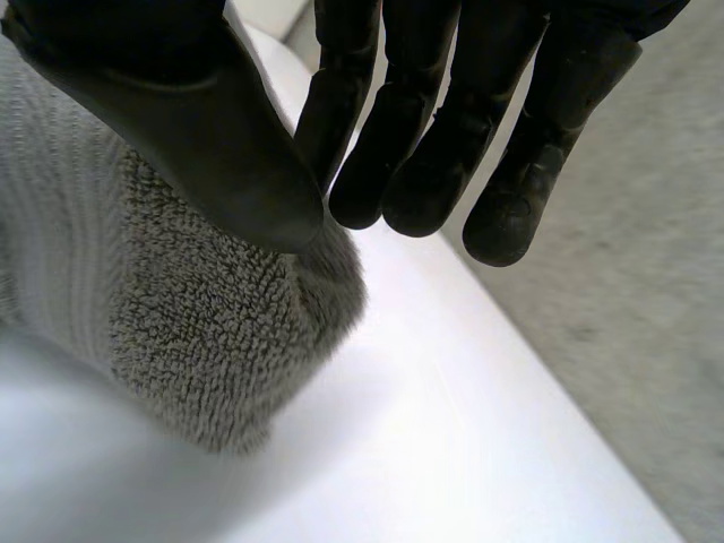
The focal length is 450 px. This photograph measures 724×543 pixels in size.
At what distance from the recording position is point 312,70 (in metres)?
0.88

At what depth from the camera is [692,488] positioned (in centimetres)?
54.8

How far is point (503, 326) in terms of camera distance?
25.01 inches

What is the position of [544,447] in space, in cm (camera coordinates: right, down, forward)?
(21.6, 20.9, 51.4)

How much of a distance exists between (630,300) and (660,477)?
0.754 feet

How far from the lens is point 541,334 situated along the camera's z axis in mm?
646

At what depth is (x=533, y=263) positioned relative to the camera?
25.57 inches

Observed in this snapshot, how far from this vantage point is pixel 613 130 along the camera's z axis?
0.58 meters

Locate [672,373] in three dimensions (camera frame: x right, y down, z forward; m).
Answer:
(0.397, 0.134, 0.557)

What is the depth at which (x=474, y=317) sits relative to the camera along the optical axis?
1.934 ft

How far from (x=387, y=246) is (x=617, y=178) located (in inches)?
12.61

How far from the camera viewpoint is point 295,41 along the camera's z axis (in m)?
0.90

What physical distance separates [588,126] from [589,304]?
244mm

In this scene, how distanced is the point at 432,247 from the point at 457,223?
0.281 feet

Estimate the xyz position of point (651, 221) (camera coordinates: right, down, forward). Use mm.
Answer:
(374, -60, 564)

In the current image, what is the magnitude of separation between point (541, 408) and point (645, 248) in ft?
0.81

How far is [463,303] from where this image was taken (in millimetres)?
592

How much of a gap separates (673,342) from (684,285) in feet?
0.24
